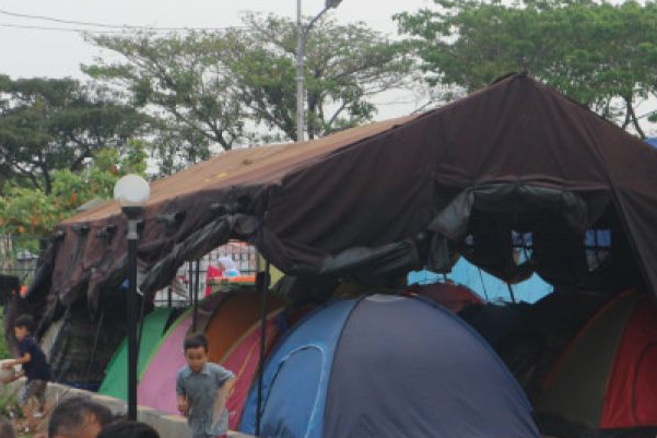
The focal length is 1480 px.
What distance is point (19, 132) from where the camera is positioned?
53.1 m

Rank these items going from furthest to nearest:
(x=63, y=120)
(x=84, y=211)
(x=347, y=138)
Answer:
(x=63, y=120) > (x=84, y=211) > (x=347, y=138)

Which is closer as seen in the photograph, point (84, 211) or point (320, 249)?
point (320, 249)

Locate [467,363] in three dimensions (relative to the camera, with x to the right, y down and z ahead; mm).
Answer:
(1313, 1364, 13923)

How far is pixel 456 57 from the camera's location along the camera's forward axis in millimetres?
43312

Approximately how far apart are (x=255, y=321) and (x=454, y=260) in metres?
2.78

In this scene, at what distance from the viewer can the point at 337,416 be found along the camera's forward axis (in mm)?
13238

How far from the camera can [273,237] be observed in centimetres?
1417

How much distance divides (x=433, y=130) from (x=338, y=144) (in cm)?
102

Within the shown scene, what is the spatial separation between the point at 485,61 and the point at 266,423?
2972 cm

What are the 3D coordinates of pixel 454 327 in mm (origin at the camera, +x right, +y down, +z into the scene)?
(1215, 1046, 14242)

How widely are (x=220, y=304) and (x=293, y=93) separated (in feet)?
96.5

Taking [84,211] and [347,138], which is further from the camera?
[84,211]

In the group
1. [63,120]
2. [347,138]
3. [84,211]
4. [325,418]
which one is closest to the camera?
[325,418]

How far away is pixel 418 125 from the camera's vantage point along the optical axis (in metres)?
14.7

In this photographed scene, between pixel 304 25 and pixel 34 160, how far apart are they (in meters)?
14.7

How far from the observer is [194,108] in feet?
157

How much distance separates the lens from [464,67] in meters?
43.3

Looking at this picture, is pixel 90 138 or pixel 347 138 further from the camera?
pixel 90 138

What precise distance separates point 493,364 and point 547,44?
29.3 m

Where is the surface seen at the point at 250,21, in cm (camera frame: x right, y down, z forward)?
(-245, -625, 4714)

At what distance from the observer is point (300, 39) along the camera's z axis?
3892 cm

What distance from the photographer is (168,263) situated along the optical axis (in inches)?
606
